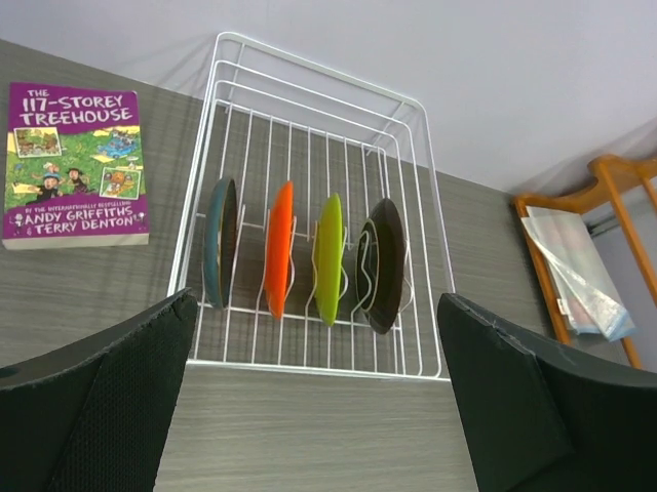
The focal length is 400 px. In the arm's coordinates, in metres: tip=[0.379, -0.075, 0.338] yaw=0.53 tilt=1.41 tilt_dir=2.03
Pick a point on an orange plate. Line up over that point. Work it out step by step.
Orange plate: pixel (279, 240)
Spot straight below the gripper: (195, 411)
Gap right in the picture ≈ 0.033 m
Gap up in the picture ≈ 0.130 m
Picture right, in the arm's axes = (cos(yaw), sin(yaw)) = (cos(0.53), sin(0.53)) = (0.863, 0.506)
Picture up, in the arm's axes = (-sin(yaw), cos(yaw)) = (-0.506, 0.863)
Move = gap right * picture right + gap up * picture up = 0.033 * (0.863, 0.506) + 0.130 * (-0.506, 0.863) = (-0.037, 0.129) m
New position = tip + move = (0.379, -0.075) + (-0.037, 0.129) = (0.342, 0.054) m
Distance to move = sqrt((-0.037)^2 + 0.129^2) = 0.134 m
Lined up to begin with (within 0.02 m)? 0.134 >= 0.02, so no
